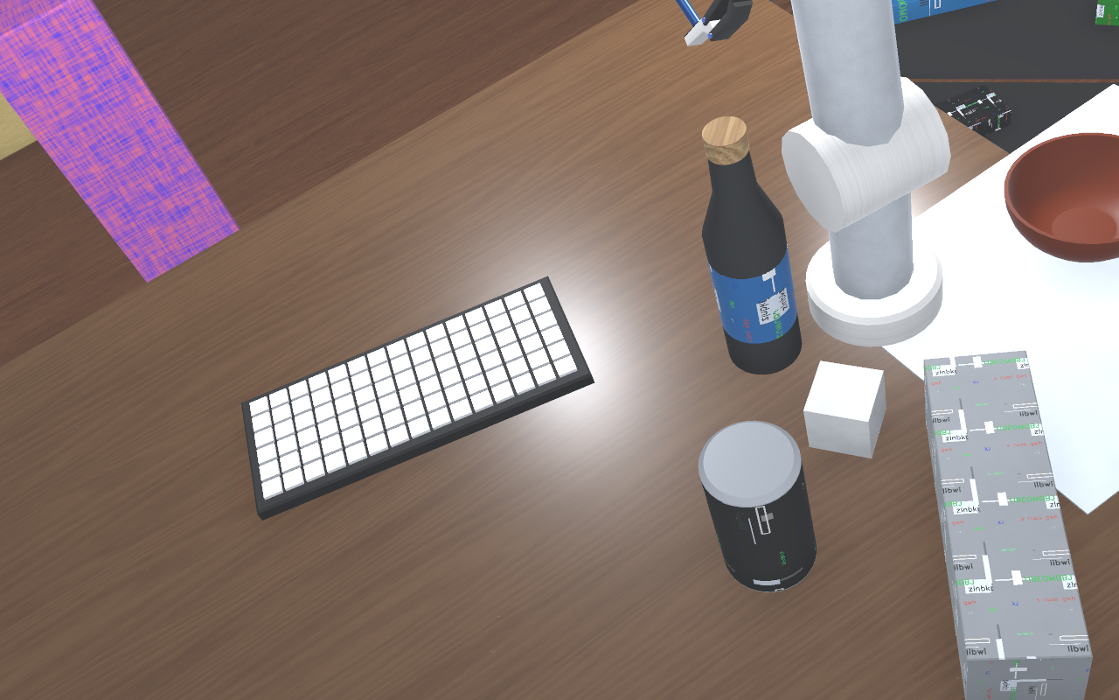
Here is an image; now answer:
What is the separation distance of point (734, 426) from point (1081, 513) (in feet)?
0.825

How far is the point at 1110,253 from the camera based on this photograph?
875 millimetres

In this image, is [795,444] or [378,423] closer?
[795,444]

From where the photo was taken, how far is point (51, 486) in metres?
1.058

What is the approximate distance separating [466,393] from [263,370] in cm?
22.3

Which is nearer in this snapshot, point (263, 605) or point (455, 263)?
point (263, 605)

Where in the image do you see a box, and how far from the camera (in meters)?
(1004, 533), 0.717 meters

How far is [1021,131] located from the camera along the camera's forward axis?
2105 mm

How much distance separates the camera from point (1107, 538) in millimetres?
775

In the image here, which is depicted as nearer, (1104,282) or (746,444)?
(746,444)

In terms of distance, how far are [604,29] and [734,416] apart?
564mm

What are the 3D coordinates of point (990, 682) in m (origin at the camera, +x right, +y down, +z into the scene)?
(0.259, 0.200, 0.695)

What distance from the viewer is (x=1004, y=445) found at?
0.756m

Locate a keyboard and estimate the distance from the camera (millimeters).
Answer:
(411, 396), 992 millimeters

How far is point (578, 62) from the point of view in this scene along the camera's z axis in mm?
1265

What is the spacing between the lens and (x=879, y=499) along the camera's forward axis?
0.836 m

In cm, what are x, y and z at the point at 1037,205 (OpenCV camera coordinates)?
(39.5, -12.0, 95.6)

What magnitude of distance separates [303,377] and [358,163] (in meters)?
0.307

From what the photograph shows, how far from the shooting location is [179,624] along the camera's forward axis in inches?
36.38
